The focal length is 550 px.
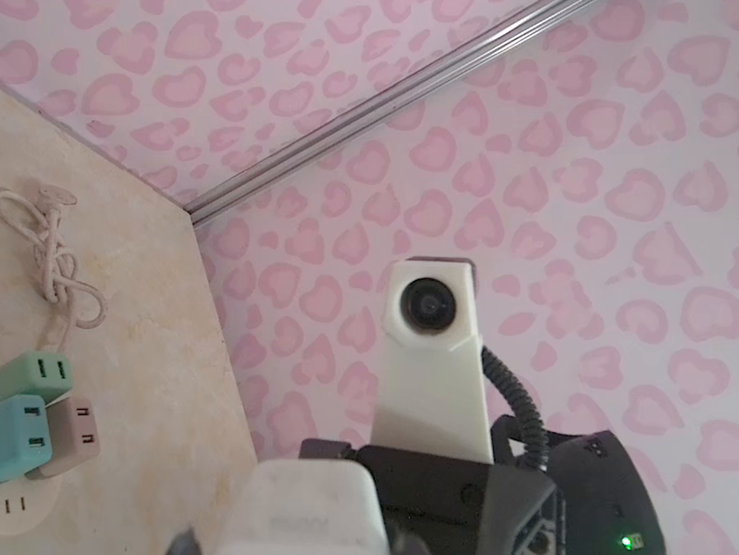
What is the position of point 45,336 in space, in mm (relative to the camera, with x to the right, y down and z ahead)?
(-292, 50, 463)

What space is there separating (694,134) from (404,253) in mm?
418

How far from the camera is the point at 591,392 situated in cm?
77.6

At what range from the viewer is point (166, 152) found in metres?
0.791

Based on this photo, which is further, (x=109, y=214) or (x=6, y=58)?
(x=109, y=214)

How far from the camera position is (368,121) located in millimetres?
900

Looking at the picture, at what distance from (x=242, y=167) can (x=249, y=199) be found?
0.060 meters

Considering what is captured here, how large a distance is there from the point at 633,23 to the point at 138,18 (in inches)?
27.69

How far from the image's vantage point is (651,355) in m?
0.771

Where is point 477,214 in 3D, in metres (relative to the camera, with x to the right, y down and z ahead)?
(0.153, -0.089, 0.854)

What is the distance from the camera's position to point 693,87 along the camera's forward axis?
828mm

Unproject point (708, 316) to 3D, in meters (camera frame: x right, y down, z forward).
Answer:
(0.419, 0.044, 0.768)

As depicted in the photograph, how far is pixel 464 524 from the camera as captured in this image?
0.212 meters

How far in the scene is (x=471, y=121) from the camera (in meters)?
0.885

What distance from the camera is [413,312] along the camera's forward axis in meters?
0.231

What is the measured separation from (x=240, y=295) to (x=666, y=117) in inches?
26.65

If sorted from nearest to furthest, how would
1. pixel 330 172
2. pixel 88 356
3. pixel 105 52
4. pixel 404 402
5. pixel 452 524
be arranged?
pixel 452 524 < pixel 404 402 < pixel 88 356 < pixel 105 52 < pixel 330 172

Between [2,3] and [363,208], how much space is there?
55.2 centimetres

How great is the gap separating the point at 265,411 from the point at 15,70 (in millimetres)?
558

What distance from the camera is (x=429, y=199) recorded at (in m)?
0.875

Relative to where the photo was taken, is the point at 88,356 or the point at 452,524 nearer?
the point at 452,524

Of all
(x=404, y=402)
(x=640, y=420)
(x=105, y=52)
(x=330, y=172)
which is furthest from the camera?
(x=330, y=172)

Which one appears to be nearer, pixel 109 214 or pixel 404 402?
pixel 404 402
